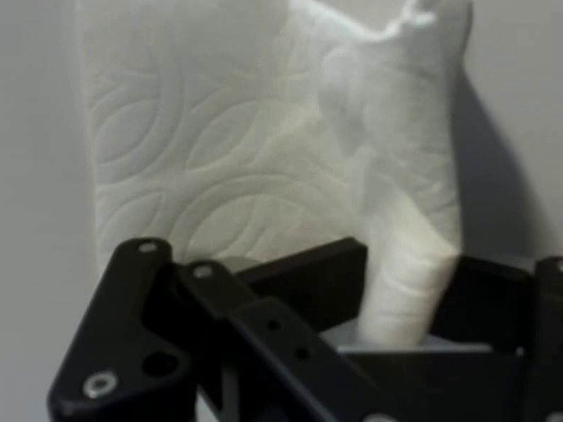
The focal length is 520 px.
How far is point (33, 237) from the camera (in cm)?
15.2
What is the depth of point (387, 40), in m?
0.130
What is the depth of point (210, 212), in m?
0.149
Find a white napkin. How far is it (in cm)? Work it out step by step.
Position in the image: (212, 115)
Edges: (88, 147), (454, 166)
Size in the image = √((454 − 88)² + (166 − 147)²) = 366 px
Physical size ≈ 9.9 cm
Distance from the camera = focal length × physical size ÷ size in the image = 520 × 9.9 ÷ 366 = 14.1 cm
